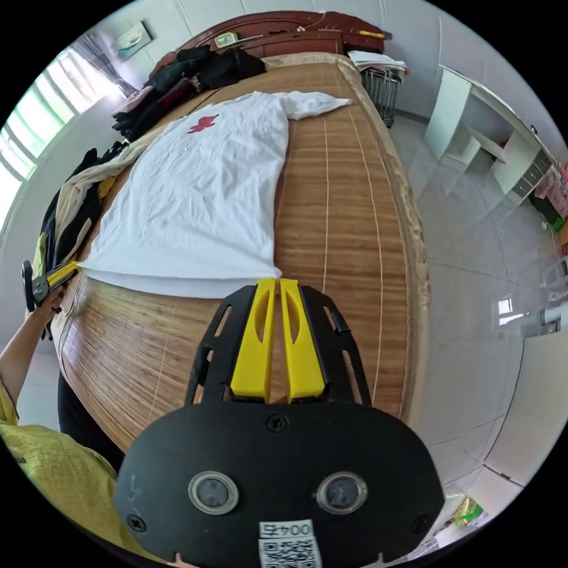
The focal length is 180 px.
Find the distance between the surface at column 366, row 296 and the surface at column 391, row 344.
2.2 inches
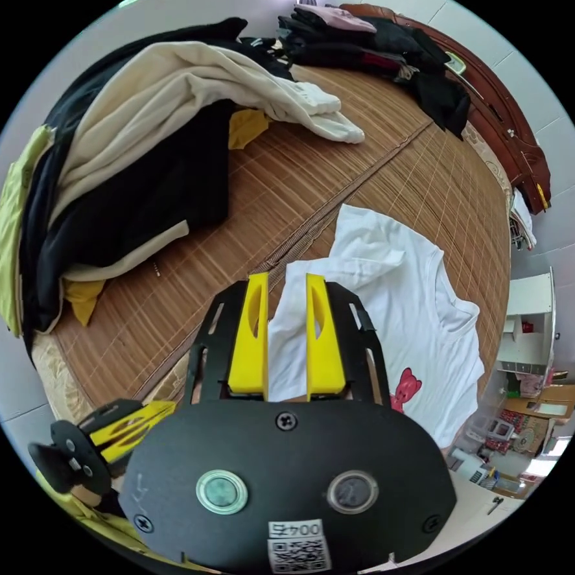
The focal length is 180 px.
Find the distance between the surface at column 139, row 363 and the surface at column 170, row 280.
5.1 inches
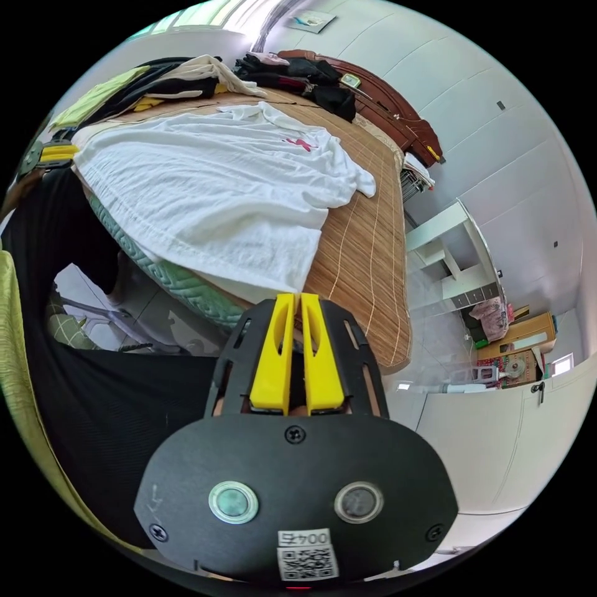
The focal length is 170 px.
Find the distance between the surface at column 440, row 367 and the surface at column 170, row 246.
86.1 inches
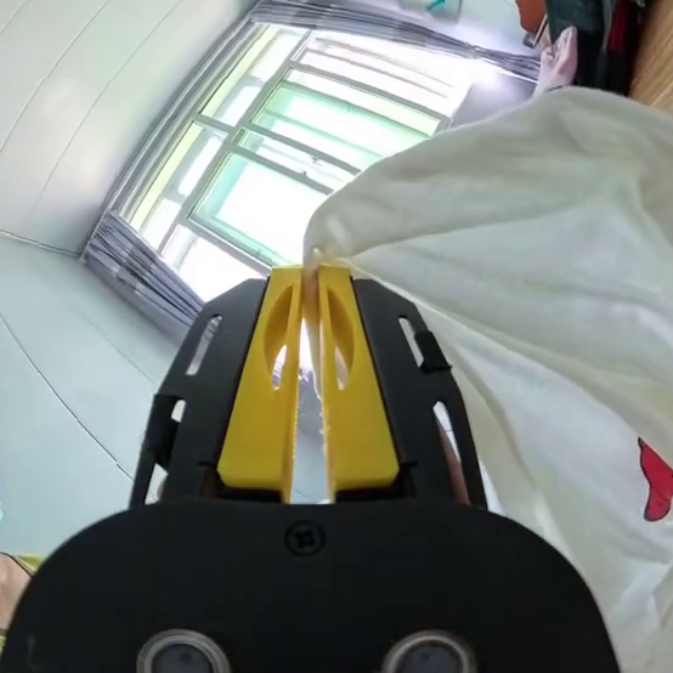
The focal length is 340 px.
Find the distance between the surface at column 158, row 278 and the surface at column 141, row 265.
7.8 inches
